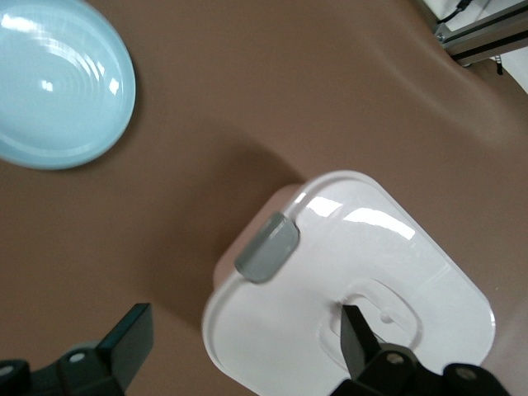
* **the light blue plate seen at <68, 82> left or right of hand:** left
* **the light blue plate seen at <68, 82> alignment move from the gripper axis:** left by 21.2 cm, up by 17.9 cm
